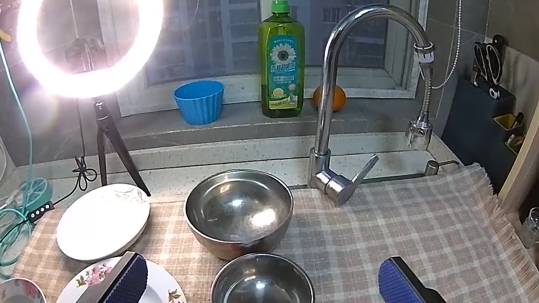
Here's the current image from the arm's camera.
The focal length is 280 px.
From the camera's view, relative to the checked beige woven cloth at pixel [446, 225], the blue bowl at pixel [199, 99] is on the left.
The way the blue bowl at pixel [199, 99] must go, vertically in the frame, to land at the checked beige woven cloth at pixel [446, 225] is down.
